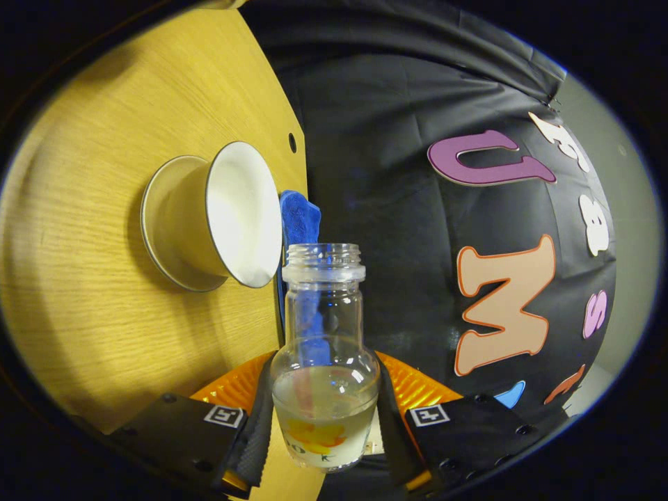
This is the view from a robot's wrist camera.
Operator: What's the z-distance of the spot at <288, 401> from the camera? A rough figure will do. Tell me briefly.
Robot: 3 in.
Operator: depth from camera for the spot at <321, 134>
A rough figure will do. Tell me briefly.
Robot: Approximately 22 in.
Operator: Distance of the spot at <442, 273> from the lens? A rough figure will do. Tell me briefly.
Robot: It's about 19 in away.
